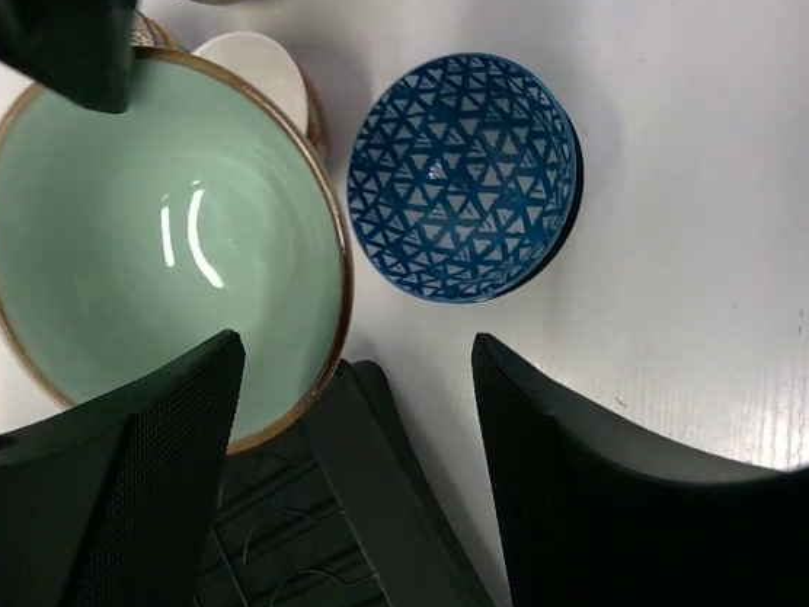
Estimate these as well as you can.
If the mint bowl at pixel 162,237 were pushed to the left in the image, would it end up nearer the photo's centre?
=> no
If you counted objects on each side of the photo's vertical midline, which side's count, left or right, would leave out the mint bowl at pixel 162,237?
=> right
